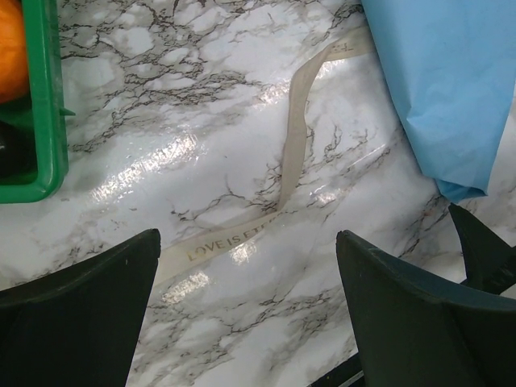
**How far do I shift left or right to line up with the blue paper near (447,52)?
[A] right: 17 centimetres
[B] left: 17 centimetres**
A

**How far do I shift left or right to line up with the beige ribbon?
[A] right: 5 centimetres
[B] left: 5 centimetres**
B

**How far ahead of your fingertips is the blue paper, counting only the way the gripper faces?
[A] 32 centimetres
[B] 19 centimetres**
B

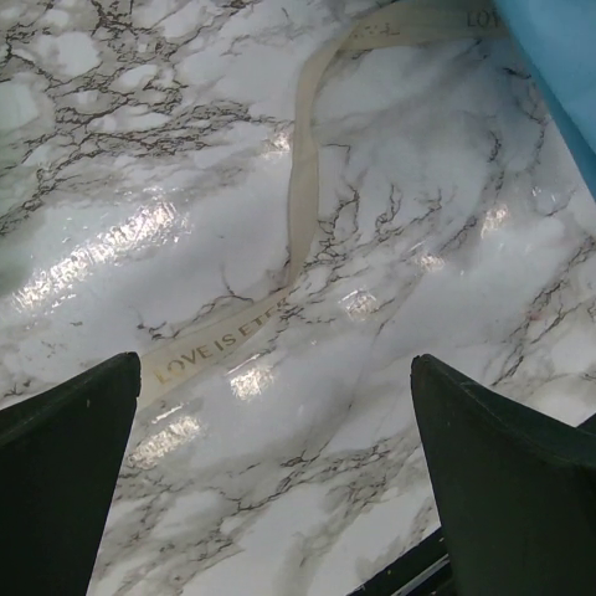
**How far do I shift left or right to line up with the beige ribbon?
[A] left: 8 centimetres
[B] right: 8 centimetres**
B

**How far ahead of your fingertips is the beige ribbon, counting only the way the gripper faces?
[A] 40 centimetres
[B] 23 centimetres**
B

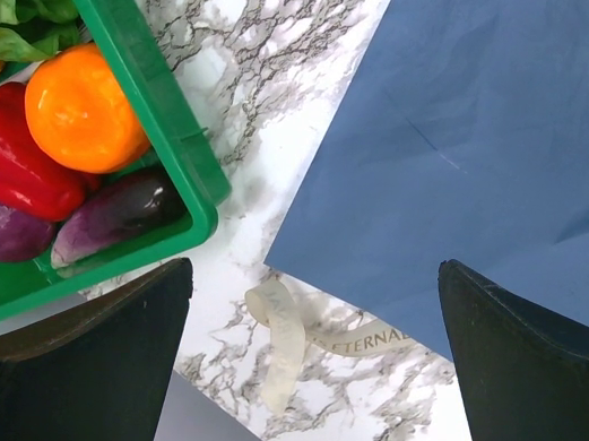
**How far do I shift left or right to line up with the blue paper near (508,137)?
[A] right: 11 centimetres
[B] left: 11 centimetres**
A

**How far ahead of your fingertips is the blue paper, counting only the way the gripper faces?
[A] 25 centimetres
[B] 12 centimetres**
B

